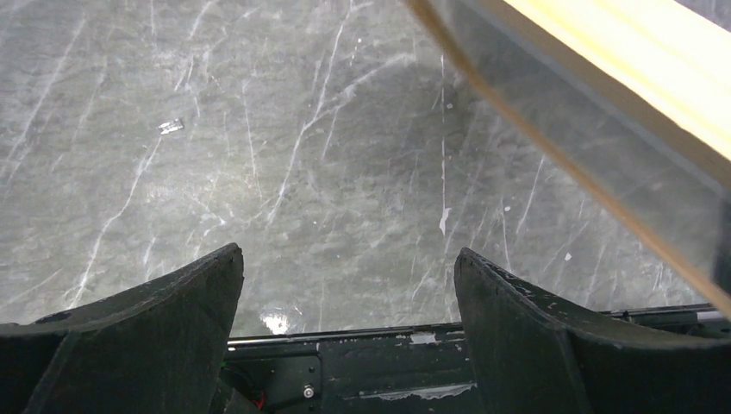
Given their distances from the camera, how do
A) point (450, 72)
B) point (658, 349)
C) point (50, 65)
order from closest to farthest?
point (658, 349) < point (50, 65) < point (450, 72)

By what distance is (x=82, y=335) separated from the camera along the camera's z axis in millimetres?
63

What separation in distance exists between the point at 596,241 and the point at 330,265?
0.349 meters

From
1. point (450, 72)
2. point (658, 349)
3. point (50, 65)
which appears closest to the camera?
point (658, 349)

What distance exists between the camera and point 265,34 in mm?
393

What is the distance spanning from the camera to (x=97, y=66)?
0.356 m

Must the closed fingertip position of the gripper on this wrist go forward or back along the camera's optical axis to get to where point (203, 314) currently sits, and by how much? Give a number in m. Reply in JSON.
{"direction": "back", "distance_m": 0.039}

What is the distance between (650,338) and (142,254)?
0.400 metres

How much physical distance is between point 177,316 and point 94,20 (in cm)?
39.7

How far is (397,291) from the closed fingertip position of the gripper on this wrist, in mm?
284

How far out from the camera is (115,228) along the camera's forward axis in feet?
1.169

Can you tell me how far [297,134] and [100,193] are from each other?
0.199 metres

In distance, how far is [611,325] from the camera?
76 mm

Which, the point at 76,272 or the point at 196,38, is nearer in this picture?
the point at 76,272

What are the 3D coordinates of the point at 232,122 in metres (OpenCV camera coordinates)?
(-0.136, -0.090, 0.383)

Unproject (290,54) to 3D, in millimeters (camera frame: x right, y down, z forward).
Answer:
(-79, -166, 398)

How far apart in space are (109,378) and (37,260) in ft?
1.221

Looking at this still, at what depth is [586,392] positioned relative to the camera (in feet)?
0.203

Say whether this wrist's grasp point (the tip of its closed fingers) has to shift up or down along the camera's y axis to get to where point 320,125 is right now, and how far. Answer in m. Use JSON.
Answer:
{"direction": "up", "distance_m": 0.108}

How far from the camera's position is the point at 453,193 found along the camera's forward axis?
1.436 ft

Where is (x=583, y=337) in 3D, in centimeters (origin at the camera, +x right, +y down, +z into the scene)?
(3.8, 2.2, 6.4)

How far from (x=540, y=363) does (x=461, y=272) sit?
0.201 ft

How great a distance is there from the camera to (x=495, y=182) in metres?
0.451

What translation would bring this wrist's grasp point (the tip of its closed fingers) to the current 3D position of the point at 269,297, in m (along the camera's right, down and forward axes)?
(-0.093, 0.074, 0.238)

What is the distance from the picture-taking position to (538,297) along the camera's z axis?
93mm

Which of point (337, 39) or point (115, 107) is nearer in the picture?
point (115, 107)

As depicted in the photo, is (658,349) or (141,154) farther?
(141,154)
